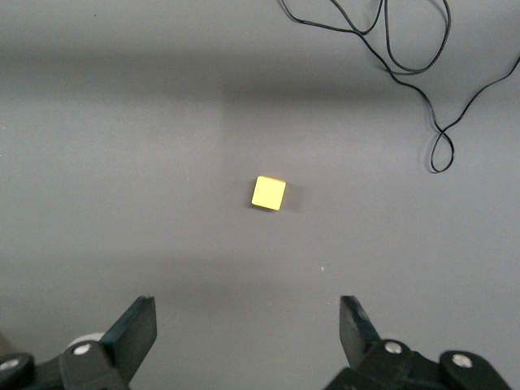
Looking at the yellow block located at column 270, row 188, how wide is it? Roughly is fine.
Best guess: 2 inches.
